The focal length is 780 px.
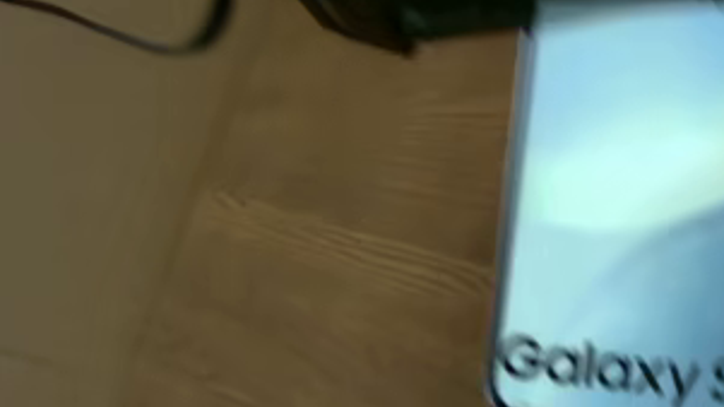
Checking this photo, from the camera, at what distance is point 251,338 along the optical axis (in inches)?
28.32

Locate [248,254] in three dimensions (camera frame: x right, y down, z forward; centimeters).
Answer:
(-10.4, 5.0, 78.1)

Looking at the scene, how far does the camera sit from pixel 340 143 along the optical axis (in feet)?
2.363

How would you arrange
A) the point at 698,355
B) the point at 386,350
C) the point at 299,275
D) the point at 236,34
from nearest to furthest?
the point at 698,355 < the point at 386,350 < the point at 299,275 < the point at 236,34

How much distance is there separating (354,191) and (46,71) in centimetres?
36.4

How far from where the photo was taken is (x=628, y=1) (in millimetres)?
160

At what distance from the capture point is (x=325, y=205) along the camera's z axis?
0.702 metres

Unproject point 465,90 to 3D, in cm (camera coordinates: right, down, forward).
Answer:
(8.1, -8.6, 60.1)

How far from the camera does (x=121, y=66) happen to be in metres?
0.881

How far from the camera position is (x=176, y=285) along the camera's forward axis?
34.86 inches

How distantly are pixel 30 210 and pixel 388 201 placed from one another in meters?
0.411

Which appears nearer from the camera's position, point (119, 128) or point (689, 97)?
point (689, 97)

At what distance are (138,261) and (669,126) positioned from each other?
2.677ft

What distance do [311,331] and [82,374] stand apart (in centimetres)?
36.0

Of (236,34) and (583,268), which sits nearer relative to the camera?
(583,268)

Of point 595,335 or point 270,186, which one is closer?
point 595,335

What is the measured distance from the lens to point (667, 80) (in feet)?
0.529

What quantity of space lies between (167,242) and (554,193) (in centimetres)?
80.4

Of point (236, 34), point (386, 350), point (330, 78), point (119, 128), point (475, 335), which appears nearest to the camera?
point (475, 335)

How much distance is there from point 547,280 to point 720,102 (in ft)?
0.175

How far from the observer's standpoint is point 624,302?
0.160 m

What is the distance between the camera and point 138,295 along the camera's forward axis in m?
0.916

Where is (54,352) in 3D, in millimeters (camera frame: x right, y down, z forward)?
(-314, 158, 873)
